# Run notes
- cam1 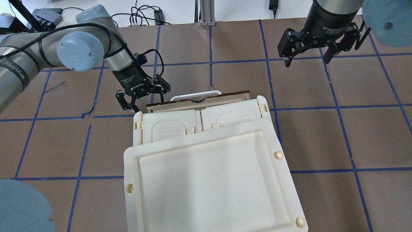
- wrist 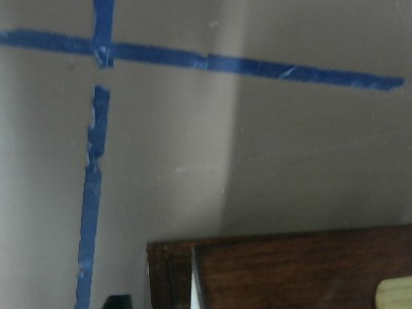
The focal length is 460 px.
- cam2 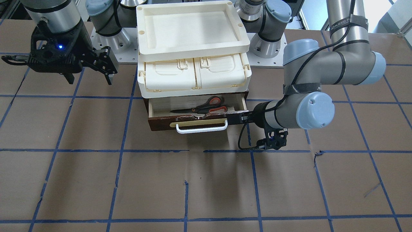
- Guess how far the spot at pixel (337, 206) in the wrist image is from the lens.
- 34cm
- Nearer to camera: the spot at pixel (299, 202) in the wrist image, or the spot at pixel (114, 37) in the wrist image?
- the spot at pixel (114, 37) in the wrist image
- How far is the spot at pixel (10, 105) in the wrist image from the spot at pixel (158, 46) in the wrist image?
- 9cm
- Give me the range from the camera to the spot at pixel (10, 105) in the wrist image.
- 25cm
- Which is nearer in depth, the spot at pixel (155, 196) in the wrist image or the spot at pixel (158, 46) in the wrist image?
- the spot at pixel (158, 46) in the wrist image
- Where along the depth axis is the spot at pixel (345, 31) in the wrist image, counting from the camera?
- 25cm
